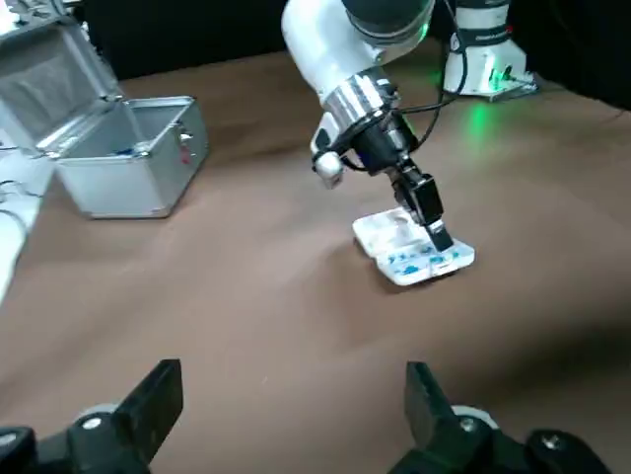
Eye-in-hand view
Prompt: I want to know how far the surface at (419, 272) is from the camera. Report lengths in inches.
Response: 18.7

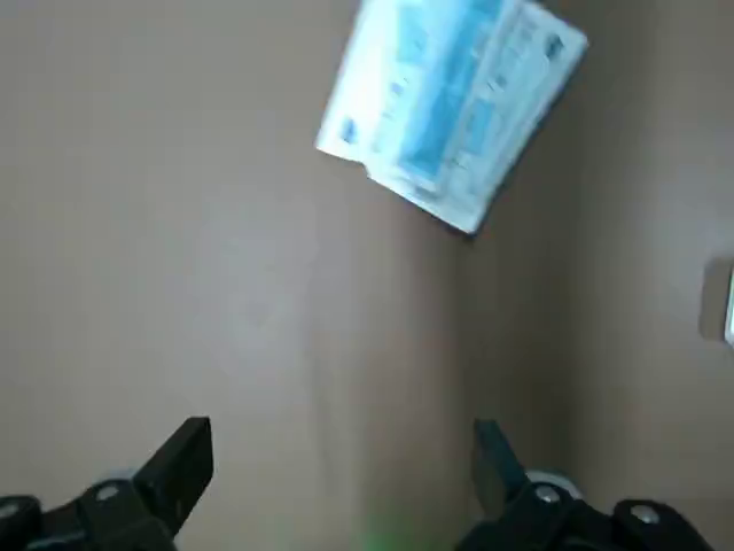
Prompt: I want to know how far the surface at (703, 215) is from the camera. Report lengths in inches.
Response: 20.8

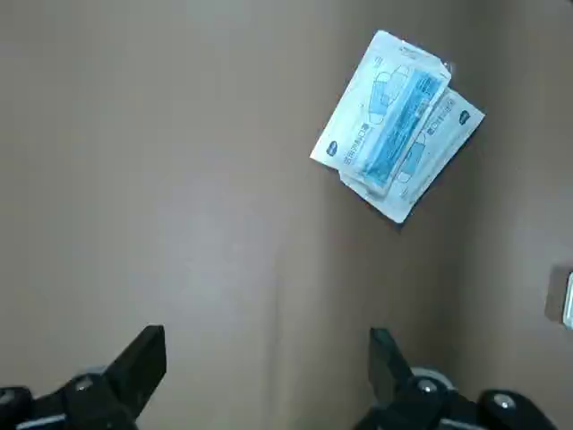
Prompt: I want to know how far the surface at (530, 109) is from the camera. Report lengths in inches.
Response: 24.1

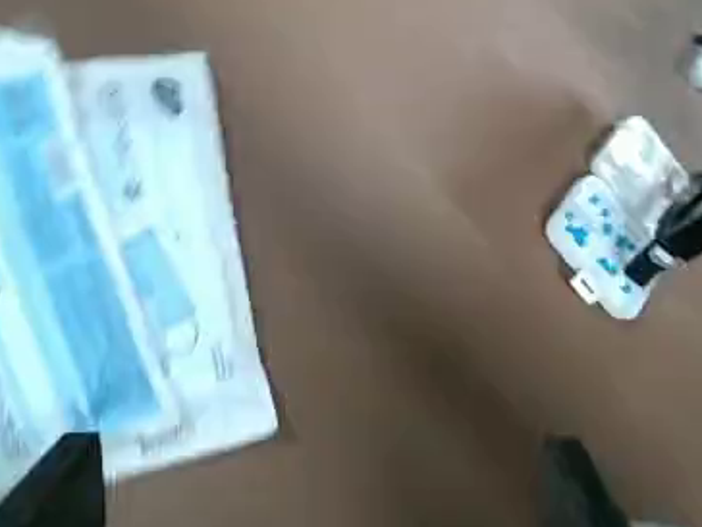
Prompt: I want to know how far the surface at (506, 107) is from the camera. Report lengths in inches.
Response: 23.5

